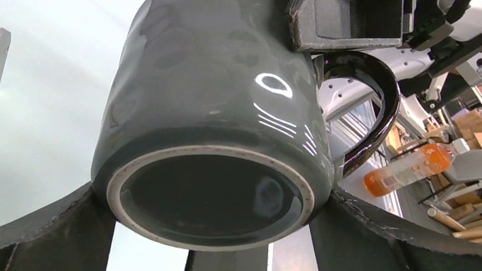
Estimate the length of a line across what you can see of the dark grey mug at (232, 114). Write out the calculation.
Physical span ~ 9.6 cm
Edge pixels: (148, 238), (289, 32)
Span in pixels = sqrt((289 - 148)**2 + (238 - 32)**2) = 250 px
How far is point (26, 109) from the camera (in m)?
0.361
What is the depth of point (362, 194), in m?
0.745
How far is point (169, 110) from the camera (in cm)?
9.2
